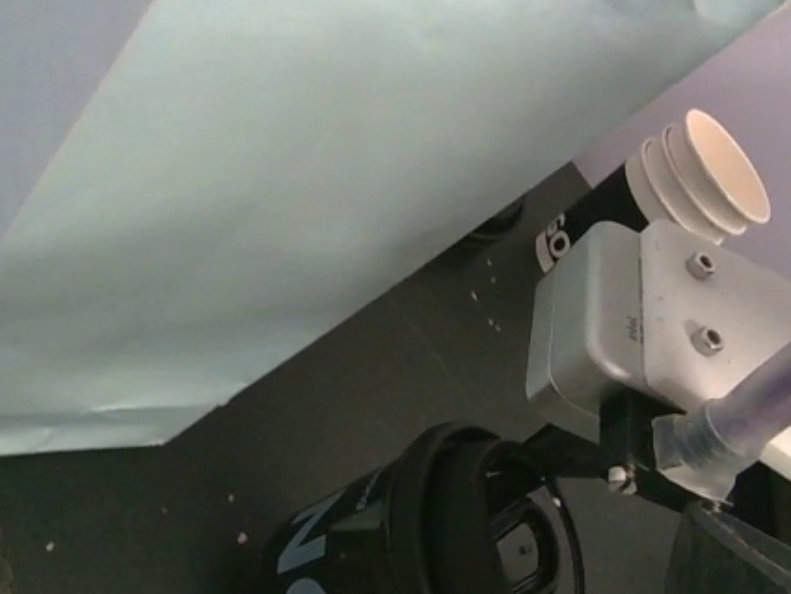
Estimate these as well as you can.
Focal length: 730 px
how much the gripper must go left-right, up-down and front-back for touching the black cup at column 430, row 576? [mm] The move is 26mm to the right, 94mm down and 85mm forward.
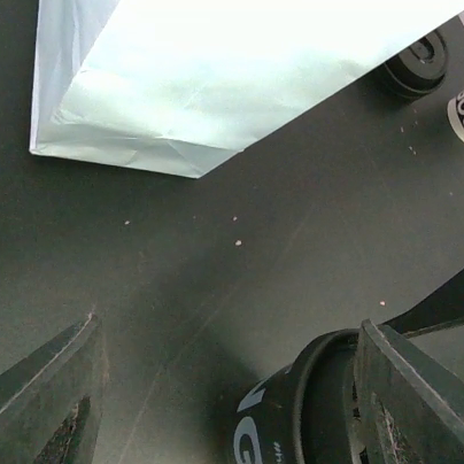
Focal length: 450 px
how much the gripper must go left-right, up-down and front-back for touching the bag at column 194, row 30? [mm] The move is 15mm to the left, 53mm up and 107mm forward.
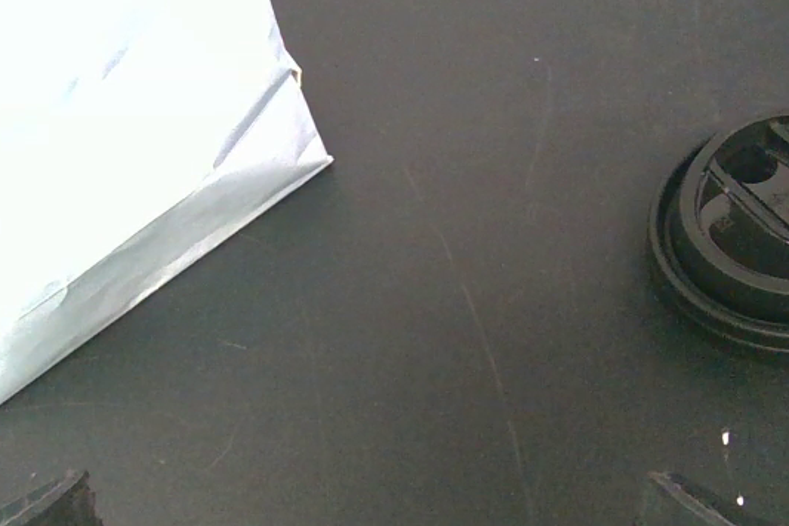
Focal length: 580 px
how much the gripper must go left-right, up-down and front-back for touching the black lid? [mm] The move is 124mm to the right, 14mm up and 115mm forward.
